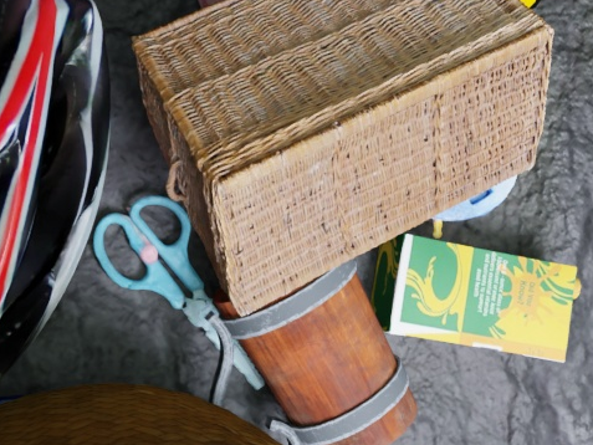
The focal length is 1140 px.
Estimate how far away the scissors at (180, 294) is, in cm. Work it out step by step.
Opposite edges: (166, 197), (254, 388)
Actual span across the view ≈ 12.2 cm
Span in pixels = √((254 - 166)² + (388 - 197)²) = 210 px
Distance = focal length × actual span / span in pixels = 1140 × 12.2 / 210 = 66.2 cm
